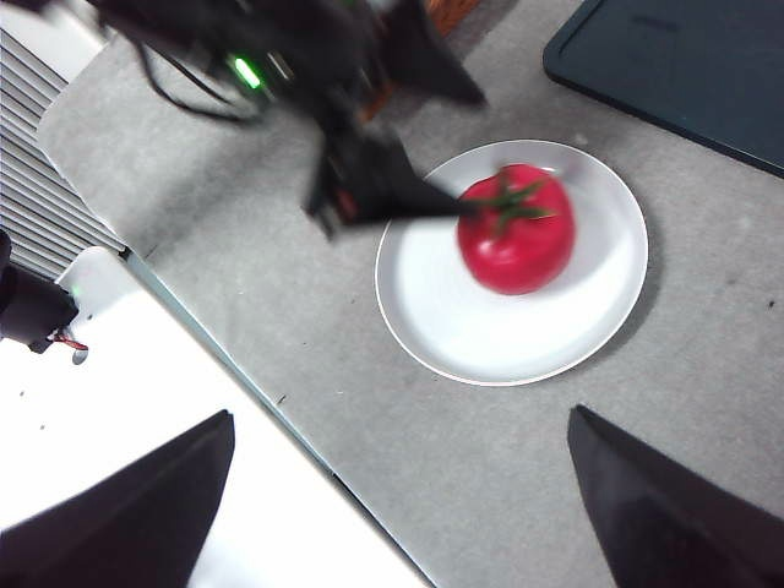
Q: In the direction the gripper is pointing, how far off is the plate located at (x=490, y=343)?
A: Roughly 232 mm
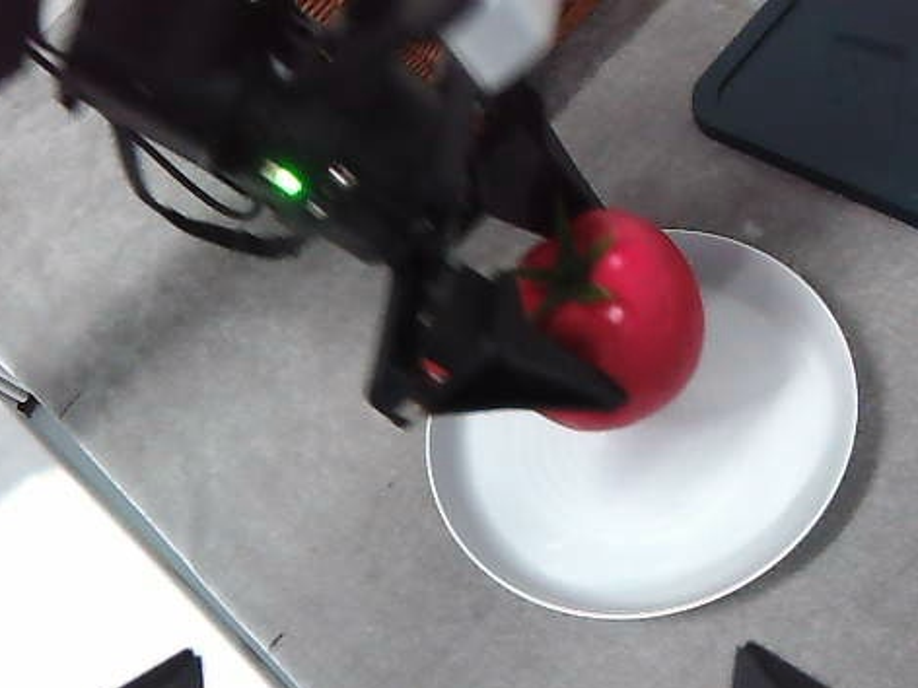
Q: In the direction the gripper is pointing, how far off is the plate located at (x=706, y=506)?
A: Roughly 232 mm
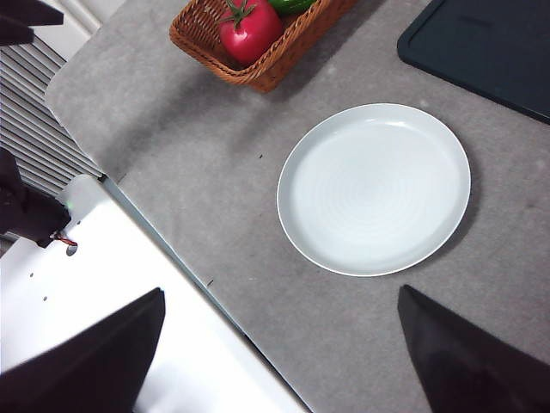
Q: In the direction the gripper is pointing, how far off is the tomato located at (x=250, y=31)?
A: Roughly 391 mm
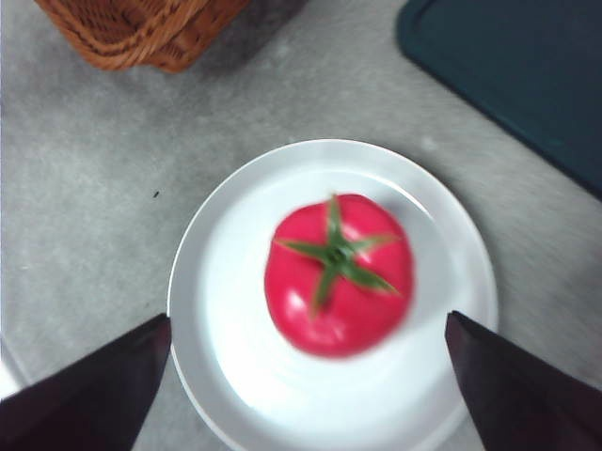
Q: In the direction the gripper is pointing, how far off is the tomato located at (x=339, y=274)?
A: Roughly 68 mm
